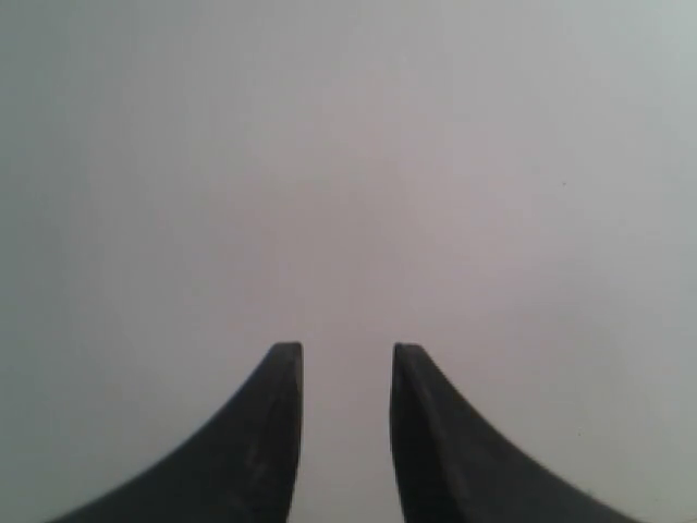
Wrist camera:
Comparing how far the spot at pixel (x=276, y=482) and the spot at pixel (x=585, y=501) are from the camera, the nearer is the spot at pixel (x=585, y=501).
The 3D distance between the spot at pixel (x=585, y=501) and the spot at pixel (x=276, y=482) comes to 1.8in.
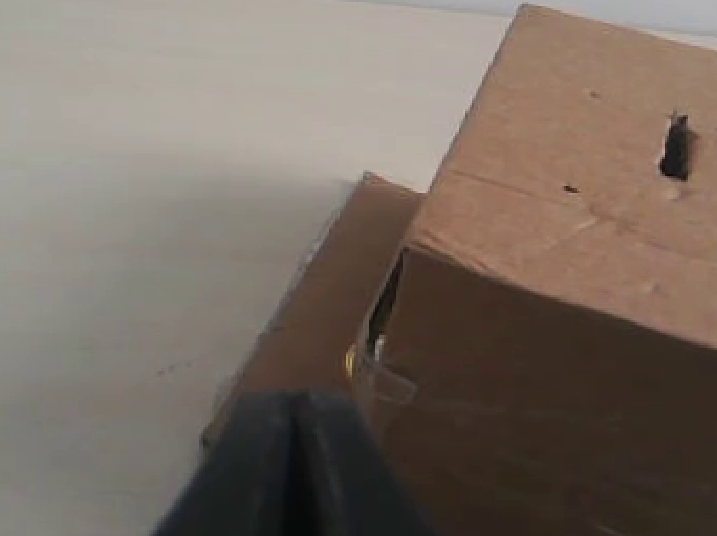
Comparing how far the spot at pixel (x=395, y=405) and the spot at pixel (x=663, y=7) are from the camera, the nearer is the spot at pixel (x=395, y=405).
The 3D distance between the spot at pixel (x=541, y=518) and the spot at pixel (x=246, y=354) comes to 5.2in.
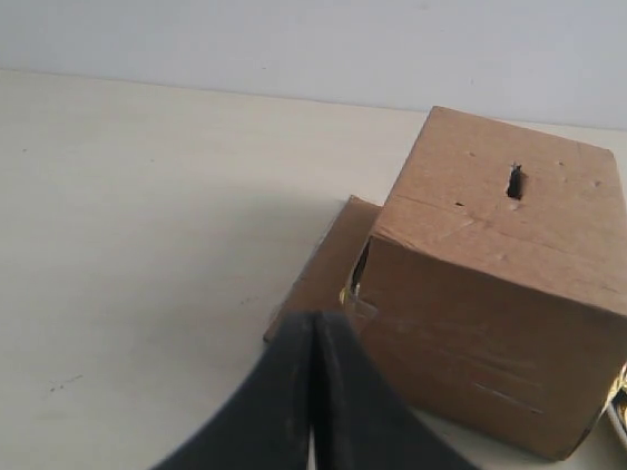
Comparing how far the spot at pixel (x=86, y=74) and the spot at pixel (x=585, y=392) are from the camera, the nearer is the spot at pixel (x=585, y=392).
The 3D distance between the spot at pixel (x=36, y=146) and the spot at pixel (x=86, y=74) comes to 6.7in.
